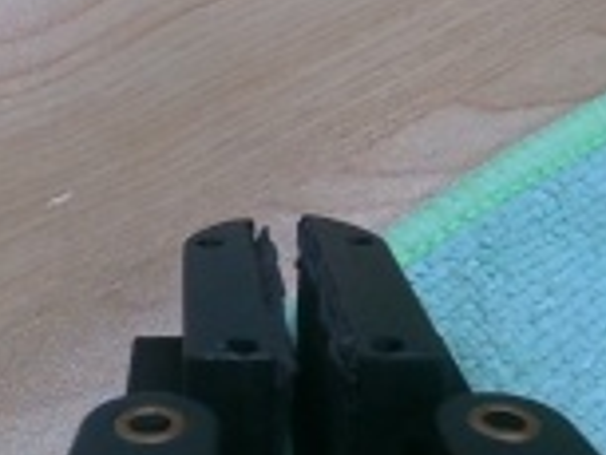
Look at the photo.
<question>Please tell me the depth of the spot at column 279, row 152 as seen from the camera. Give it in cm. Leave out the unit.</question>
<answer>13.1</answer>
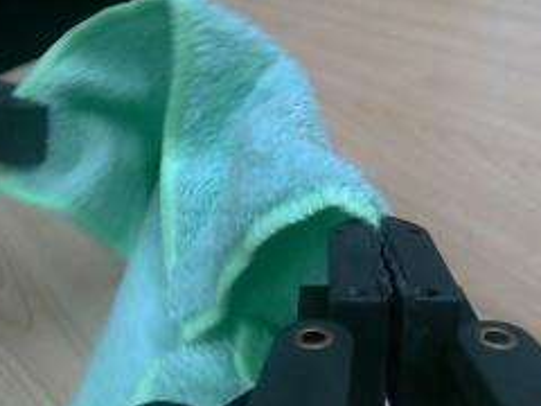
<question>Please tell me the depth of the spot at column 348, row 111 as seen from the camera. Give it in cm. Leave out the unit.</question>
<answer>33.1</answer>
